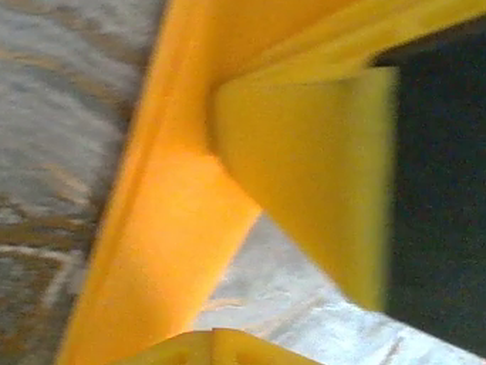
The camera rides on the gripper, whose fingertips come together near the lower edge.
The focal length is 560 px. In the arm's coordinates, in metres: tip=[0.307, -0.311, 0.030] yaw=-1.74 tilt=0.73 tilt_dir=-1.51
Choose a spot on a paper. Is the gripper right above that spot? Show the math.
Paper: at (165, 209)
Going straight down, the gripper lands at: (160, 327)
Gap right in the picture ≈ 0.001 m
Gap up in the picture ≈ 0.024 m
Picture right, in the arm's axes = (cos(yaw), sin(yaw)) = (cos(-1.74), sin(-1.74)) = (-0.168, -0.986)
Picture up, in the arm's axes = (-sin(yaw), cos(yaw)) = (0.986, -0.168)
Move = gap right × picture right + gap up × picture up = 0.001 × (-0.168, -0.986) + 0.024 × (0.986, -0.168) = (0.023, -0.005) m
New position = tip + move = (0.307, -0.311) + (0.023, -0.005) = (0.330, -0.316) m
Distance to move = √(0.023² + (-0.005)²) = 0.024 m
Lined up (within 0.02 m)? 0.024 ≥ 0.02, so no
